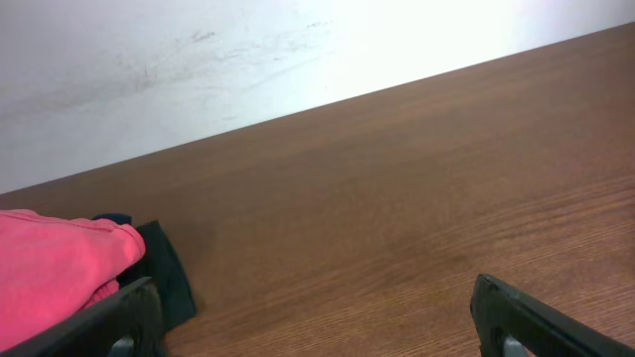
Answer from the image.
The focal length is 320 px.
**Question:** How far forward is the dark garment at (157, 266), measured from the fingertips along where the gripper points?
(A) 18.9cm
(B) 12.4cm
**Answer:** A

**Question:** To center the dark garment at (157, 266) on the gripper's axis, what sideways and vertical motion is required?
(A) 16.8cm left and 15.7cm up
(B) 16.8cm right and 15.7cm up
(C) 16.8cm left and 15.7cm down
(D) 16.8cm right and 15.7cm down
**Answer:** C

